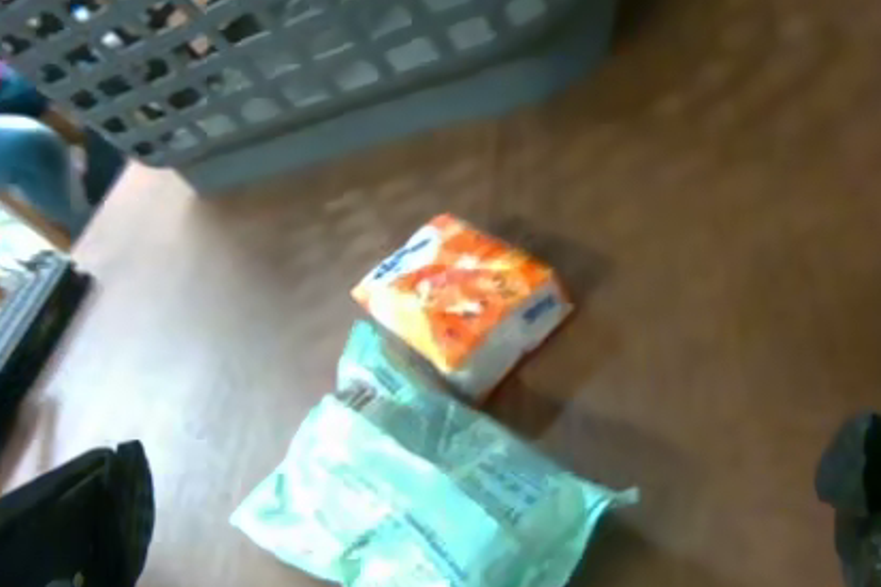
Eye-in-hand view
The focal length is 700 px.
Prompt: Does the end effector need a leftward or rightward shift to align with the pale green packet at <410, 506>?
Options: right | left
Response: left

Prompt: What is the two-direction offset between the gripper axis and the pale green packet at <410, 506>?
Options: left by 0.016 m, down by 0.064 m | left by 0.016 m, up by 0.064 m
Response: left by 0.016 m, down by 0.064 m

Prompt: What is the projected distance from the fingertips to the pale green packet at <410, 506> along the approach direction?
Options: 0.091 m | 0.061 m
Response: 0.061 m

